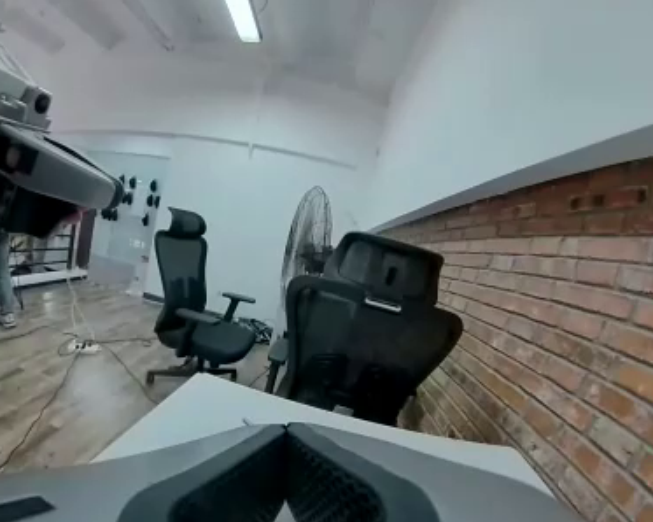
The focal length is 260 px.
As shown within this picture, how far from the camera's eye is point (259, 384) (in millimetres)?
1826

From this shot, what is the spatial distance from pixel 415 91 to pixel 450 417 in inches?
84.23

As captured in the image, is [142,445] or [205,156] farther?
[205,156]

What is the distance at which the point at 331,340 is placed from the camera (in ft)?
2.592

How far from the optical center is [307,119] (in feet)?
9.925

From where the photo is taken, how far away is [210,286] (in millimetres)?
2918

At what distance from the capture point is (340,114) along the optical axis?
10.006 feet

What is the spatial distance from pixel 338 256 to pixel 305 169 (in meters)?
2.486

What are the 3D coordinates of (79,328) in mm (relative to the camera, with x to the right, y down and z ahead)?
(-2139, 528, 1663)

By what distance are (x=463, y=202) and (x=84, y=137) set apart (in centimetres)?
481.3

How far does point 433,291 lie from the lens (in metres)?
0.779

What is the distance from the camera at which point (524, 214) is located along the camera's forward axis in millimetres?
779

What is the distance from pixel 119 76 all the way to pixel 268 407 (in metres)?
4.658

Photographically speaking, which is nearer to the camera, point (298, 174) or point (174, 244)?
point (174, 244)

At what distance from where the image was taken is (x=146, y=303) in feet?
9.127

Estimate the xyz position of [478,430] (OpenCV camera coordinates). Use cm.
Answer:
(48.5, 49.3, 67.0)

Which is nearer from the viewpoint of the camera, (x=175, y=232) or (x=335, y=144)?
(x=175, y=232)

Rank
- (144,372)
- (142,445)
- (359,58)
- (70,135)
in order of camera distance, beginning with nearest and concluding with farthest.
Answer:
(142,445) < (144,372) < (359,58) < (70,135)

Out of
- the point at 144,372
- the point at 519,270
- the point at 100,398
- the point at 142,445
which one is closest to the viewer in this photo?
the point at 142,445

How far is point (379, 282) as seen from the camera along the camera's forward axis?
26.97 inches

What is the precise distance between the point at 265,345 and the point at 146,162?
306.3 centimetres

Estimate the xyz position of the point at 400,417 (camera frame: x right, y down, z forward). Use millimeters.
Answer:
(388, 763, 1174)

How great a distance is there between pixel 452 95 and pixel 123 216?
157.48 inches
